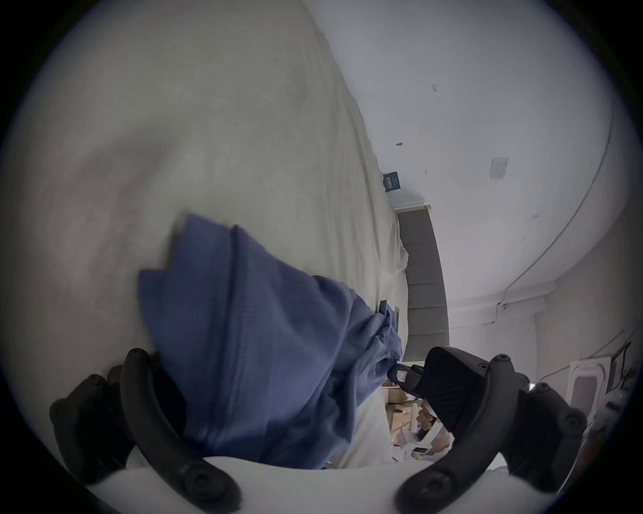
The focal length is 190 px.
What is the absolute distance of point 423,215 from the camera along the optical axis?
134.4 cm

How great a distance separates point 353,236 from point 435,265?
1.11m

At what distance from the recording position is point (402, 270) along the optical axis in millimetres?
1103

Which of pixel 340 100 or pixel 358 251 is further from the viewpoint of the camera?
pixel 340 100

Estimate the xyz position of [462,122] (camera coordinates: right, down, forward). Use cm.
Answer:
(84.6, -81.6, 73.5)

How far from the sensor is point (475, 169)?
101.0 centimetres

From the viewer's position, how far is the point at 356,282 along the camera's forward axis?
11.29 inches

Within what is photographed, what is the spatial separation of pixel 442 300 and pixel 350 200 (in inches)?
42.12

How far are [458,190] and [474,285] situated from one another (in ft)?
6.59

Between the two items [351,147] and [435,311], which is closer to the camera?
[351,147]

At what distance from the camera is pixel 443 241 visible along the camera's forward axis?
184.8cm

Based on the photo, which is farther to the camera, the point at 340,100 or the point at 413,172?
the point at 413,172

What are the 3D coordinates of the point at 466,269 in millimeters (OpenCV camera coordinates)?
(2108, 178, 2256)

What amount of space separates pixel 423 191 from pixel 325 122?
137.8cm

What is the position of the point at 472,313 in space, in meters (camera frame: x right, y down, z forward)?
(2.843, 1.060, 2.757)

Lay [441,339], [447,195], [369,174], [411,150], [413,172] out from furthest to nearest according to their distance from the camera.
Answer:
[447,195] → [413,172] → [411,150] → [441,339] → [369,174]

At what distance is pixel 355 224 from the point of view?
308 millimetres

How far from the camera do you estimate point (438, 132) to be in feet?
2.79

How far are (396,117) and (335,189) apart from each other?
39.56 inches

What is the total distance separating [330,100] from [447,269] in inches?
110.11

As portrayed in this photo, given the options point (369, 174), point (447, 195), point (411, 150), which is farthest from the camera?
point (447, 195)

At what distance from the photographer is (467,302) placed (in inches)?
111.68

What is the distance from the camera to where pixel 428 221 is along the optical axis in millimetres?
1304
